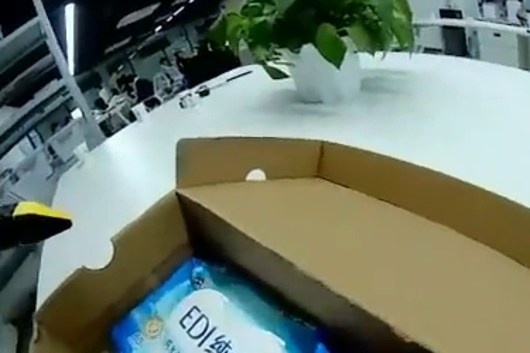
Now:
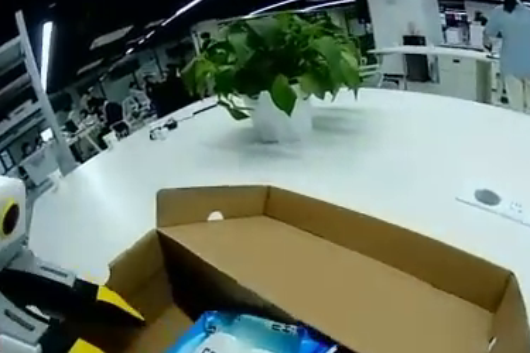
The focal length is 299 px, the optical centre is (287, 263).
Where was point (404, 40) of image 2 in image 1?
[441, 13]
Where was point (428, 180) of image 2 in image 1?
[503, 146]
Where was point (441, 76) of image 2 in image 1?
[481, 51]
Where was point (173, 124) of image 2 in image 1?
[204, 91]
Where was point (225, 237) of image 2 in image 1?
[267, 201]
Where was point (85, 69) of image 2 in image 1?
[113, 48]
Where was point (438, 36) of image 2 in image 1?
[475, 10]
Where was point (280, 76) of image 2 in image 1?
[326, 26]
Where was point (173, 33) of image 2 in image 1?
[201, 10]
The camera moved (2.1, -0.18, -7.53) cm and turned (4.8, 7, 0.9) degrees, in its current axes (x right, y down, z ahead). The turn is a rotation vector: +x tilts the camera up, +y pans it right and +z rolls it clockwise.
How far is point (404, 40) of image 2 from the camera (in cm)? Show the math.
Match in image 1: (441, 13)
Lens distortion: too large to triangulate
Estimated depth ≈ 363.6 cm
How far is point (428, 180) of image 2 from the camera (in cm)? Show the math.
Match in image 1: (503, 146)
Lens distortion: too large to triangulate
Estimated depth ≈ 39.9 cm
